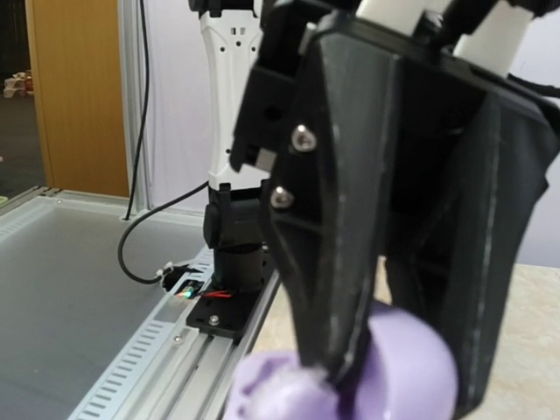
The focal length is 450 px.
Operator: Find the depth of the surface at (528, 298). Give it in cm. No need to be exact.
Robot: In this image, the depth of the surface at (528, 298) is roughly 56 centimetres.
Operator: Compute the depth of the surface at (88, 175) in camera coordinates. Give it in cm. No need to be exact.
Robot: Along the camera's viewing axis, the surface at (88, 175) is 150 centimetres out.
Operator: What's the distance to the surface at (87, 246) from the camera position in cm? No need to be exact.
Robot: The distance between the lens and the surface at (87, 246) is 67 centimetres.
